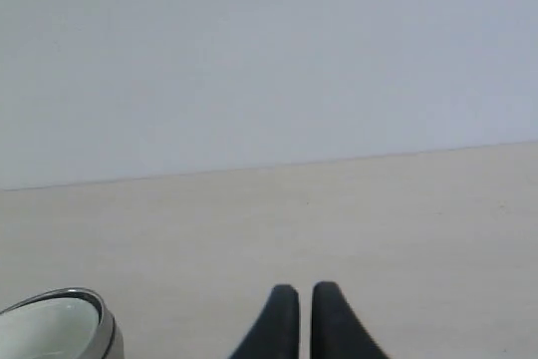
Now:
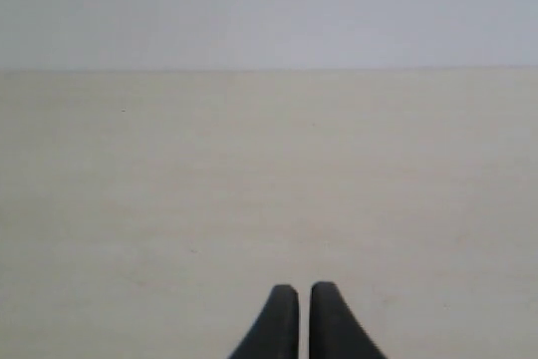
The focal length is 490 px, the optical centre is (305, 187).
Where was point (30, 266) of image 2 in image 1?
out of view
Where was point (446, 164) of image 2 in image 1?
out of view
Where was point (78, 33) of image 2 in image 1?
[268, 134]
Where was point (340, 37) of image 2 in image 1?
[521, 110]
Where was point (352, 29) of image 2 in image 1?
[535, 100]
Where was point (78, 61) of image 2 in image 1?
[268, 158]
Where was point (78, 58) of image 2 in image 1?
[268, 155]
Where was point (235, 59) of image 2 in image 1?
[410, 142]
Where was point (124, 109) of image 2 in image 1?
[310, 200]
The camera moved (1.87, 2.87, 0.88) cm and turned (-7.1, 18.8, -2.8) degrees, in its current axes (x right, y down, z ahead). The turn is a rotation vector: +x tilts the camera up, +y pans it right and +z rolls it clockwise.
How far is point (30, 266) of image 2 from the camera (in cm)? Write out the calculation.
Same point in image 1: out of view, so can't triangulate
Depth by eye ~ 36.7 cm
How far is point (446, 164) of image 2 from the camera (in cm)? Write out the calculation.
Same point in image 1: out of view, so can't triangulate
Depth by eye ~ 46.1 cm
